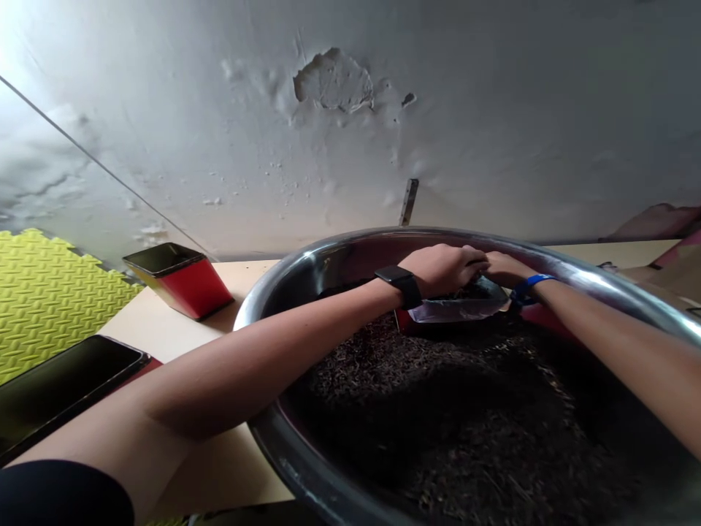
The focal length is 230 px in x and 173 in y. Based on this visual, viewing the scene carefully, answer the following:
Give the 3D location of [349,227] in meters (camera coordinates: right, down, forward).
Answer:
(-0.003, -0.142, 0.698)

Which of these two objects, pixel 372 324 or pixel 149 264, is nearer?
pixel 372 324

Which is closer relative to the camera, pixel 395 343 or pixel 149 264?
pixel 395 343

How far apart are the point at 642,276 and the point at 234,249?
4.111 feet

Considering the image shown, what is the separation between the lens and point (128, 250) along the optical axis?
2.364 feet

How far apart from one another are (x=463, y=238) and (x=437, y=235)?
5.8cm

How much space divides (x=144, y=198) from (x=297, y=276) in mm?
530

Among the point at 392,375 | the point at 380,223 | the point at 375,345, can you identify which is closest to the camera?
the point at 392,375

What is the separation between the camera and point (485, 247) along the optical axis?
1.642 feet

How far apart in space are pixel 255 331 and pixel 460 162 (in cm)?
68.0

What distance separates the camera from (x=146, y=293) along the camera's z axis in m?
0.60

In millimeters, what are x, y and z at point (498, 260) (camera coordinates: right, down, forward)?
(216, -5, 329)

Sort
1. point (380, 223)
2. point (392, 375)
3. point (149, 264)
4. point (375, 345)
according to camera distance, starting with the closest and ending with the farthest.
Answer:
point (392, 375) → point (375, 345) → point (149, 264) → point (380, 223)

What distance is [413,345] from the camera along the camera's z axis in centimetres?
40.4

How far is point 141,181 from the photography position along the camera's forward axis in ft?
1.82

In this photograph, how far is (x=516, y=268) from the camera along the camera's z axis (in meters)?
0.31

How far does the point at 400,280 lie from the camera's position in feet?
0.81

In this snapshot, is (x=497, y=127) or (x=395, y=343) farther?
(x=497, y=127)

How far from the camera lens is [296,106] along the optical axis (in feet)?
1.56

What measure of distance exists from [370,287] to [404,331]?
0.866ft

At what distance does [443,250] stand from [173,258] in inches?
22.39

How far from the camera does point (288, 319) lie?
214 mm

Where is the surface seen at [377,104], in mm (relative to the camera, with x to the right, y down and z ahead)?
(60, -451, 489)
